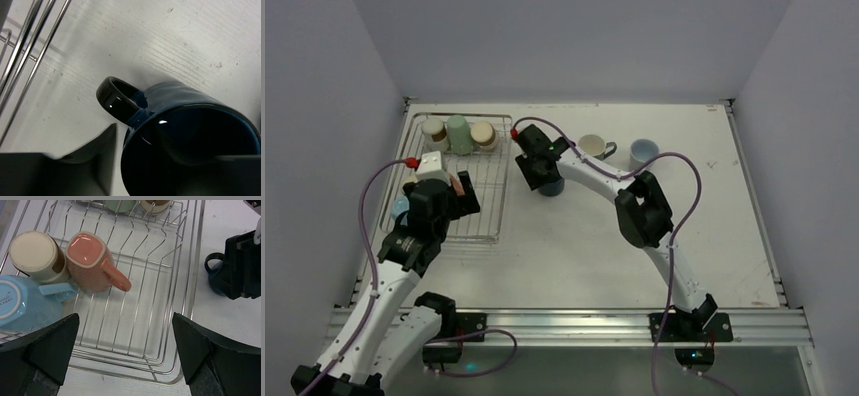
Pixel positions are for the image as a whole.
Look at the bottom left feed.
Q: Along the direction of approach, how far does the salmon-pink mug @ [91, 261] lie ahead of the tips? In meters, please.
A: 0.099m.
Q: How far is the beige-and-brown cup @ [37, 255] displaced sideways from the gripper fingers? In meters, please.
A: Left 0.126m.
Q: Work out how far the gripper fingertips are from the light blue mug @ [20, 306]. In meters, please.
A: 0.130m.
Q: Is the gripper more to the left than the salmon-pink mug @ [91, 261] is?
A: No.
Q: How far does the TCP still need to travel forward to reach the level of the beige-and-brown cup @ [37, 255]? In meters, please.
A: 0.114m.
